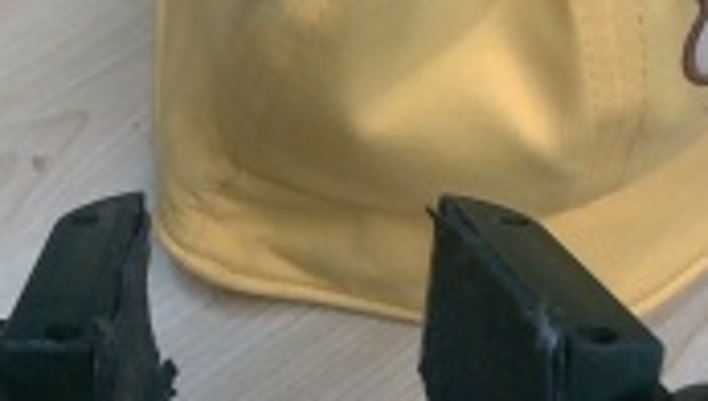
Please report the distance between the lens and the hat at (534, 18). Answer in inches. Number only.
7.3

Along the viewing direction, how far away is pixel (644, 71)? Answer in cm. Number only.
18.8

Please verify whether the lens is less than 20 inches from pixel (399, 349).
Yes

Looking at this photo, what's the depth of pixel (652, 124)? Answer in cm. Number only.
19.9

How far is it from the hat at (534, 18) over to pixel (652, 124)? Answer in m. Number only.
0.036

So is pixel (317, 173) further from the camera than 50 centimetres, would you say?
No

